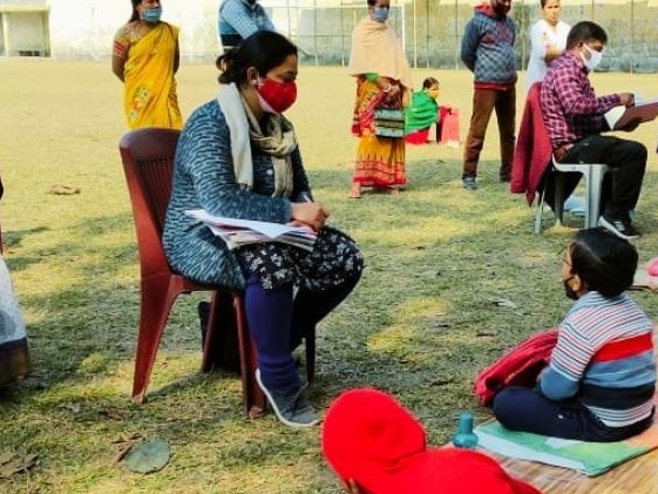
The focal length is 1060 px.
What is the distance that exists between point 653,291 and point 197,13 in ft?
113

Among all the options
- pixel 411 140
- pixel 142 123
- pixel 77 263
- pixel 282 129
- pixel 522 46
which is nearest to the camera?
pixel 282 129

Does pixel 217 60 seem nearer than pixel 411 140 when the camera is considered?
Yes

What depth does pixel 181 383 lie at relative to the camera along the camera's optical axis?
4961mm

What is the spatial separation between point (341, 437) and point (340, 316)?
3.41 metres

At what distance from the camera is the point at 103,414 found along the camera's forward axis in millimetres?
4586

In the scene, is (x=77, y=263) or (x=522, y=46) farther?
(x=522, y=46)

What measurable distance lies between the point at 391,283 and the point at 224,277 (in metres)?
2.47

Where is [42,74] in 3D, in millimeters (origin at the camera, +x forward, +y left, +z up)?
(31651, 8067, 4877)

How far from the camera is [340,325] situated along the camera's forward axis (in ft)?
19.1

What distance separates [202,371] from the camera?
16.7ft

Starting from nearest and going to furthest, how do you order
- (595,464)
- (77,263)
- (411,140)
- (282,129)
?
1. (595,464)
2. (282,129)
3. (77,263)
4. (411,140)

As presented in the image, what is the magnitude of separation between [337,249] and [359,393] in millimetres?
2047

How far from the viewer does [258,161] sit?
4560mm

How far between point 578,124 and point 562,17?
2337 cm

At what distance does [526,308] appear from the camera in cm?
605

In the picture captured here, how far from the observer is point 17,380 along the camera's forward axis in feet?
16.3

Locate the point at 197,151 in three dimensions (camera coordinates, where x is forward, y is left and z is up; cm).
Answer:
(443, 53, 38)

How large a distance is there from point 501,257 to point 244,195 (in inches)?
130

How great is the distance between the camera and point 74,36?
43.8 m

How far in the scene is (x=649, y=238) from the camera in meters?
7.86

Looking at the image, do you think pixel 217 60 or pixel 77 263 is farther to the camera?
pixel 77 263

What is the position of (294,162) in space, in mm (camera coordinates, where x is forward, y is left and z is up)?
(4749, 144, 370)
